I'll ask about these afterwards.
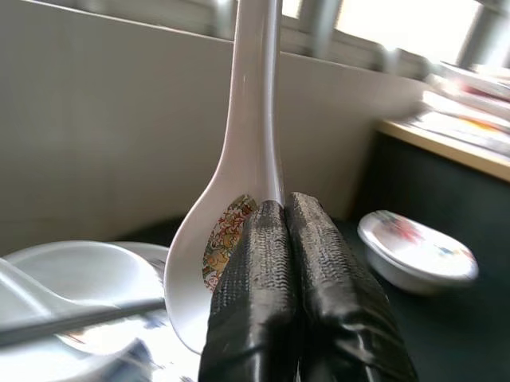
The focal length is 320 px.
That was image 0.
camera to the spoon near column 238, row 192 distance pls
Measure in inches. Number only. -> 4.8
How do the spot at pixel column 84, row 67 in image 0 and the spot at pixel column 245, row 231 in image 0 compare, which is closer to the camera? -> spot at pixel column 245, row 231 in image 0
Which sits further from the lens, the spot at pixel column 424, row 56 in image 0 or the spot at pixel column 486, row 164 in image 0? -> spot at pixel column 424, row 56 in image 0
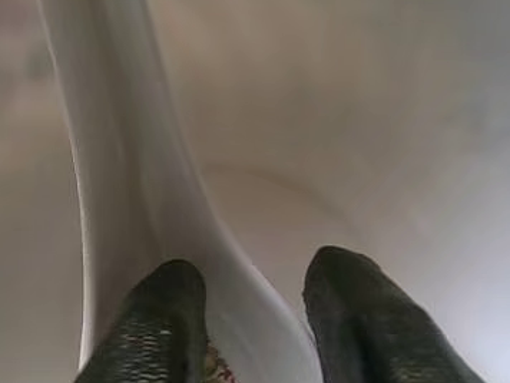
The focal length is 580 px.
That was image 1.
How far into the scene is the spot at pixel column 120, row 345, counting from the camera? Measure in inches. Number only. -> 2.6
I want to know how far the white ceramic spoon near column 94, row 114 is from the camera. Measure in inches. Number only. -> 4.0
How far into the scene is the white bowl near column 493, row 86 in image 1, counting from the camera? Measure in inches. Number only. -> 5.0
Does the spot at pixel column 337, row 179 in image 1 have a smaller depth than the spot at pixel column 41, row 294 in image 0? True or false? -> true
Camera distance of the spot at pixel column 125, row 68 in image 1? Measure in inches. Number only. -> 3.9
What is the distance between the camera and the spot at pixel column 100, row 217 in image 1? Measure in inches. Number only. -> 4.2
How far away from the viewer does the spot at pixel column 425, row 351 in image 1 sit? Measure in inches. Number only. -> 2.6
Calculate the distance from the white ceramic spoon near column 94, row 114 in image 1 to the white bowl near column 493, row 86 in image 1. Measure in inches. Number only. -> 3.2
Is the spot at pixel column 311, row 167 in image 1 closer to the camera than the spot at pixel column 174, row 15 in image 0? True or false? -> true
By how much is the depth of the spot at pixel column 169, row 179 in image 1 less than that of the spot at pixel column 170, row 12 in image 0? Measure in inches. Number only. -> 13.5
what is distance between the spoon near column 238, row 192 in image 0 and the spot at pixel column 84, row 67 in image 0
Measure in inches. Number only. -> 12.5
